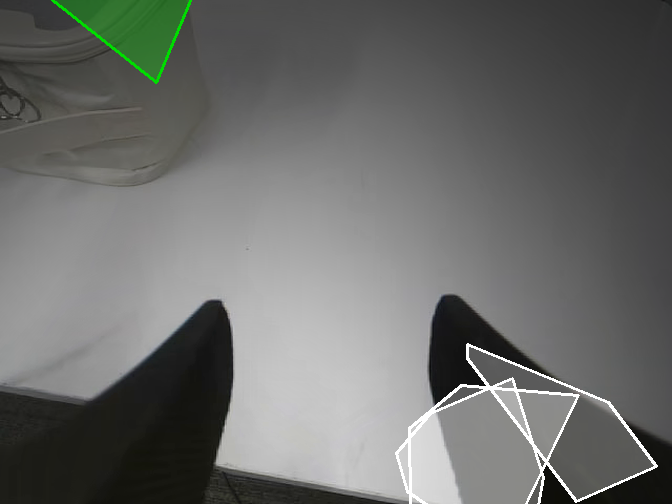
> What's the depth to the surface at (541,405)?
75 mm
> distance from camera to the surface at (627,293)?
343 mm
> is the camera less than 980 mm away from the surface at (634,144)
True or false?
true
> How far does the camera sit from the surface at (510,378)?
83 mm
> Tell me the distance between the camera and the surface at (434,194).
391 mm
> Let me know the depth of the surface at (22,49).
287 mm
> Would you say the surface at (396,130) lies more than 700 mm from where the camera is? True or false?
false
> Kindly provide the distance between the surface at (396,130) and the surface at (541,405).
371 mm
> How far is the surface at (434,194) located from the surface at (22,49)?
278 mm
